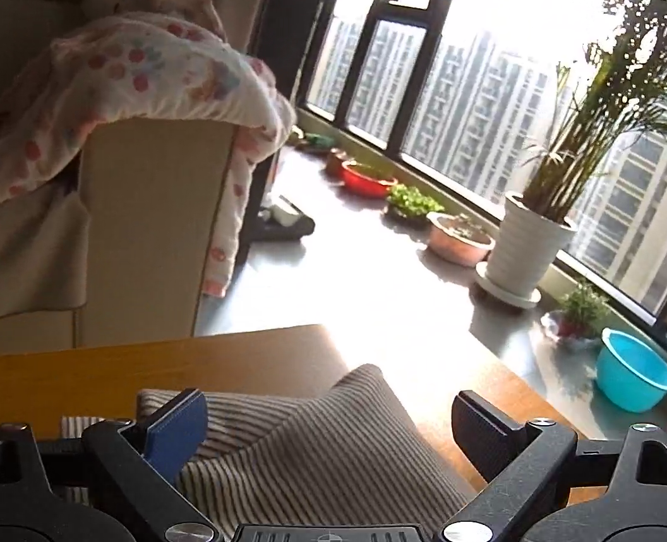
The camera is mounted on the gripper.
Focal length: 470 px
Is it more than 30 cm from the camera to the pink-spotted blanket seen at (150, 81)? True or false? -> True
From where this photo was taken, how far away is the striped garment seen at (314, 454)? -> Around 20.4 cm
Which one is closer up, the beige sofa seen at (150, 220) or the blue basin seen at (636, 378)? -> The beige sofa
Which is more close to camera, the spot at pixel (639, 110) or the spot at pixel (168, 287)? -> The spot at pixel (168, 287)
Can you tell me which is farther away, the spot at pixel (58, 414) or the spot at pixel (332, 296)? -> The spot at pixel (332, 296)
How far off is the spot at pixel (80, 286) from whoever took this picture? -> Around 66.2 cm
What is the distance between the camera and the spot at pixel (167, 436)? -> Around 10.6 cm
